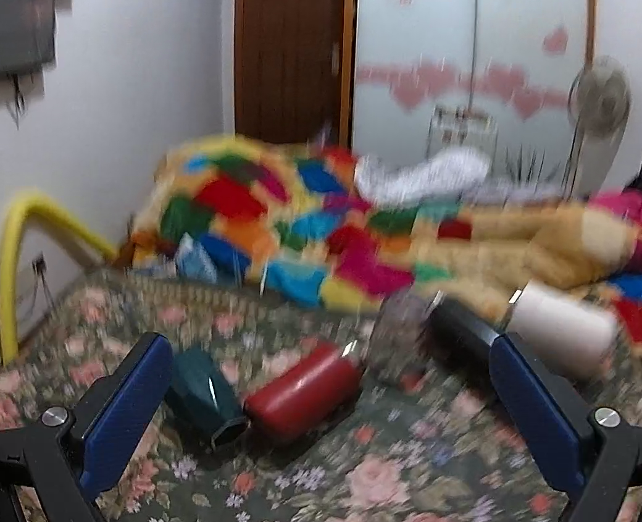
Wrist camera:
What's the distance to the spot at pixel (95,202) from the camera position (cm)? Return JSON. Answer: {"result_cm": 146.6}
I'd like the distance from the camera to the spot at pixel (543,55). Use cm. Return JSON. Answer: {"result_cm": 174.6}
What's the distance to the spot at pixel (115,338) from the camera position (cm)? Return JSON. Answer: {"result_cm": 51.6}
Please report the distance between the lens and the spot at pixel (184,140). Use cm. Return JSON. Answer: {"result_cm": 226.1}
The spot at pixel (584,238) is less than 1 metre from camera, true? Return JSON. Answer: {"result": true}
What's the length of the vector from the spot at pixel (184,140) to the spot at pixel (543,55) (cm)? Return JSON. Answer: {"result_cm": 233.4}
